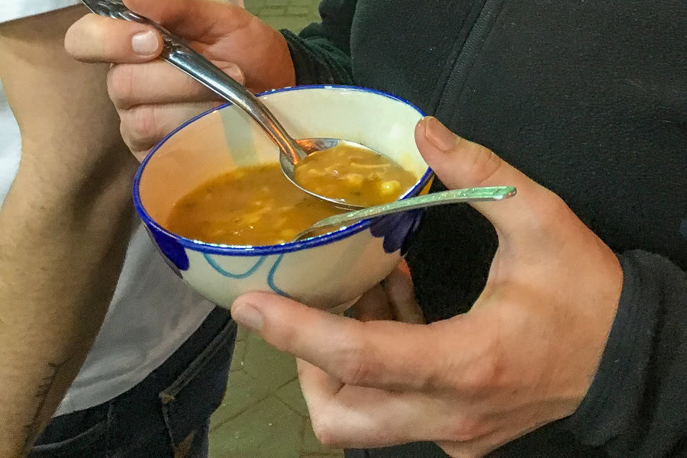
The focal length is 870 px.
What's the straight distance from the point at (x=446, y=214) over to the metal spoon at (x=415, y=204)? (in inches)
About 5.6 in.
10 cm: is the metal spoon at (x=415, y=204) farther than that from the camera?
yep
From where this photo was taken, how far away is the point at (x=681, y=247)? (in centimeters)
About 41.6 cm from the camera.
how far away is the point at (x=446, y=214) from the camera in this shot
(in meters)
Roughly 0.487 m from the viewpoint.
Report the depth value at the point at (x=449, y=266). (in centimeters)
Around 49.2 cm.
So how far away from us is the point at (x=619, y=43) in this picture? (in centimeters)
Maybe 40.7 cm.
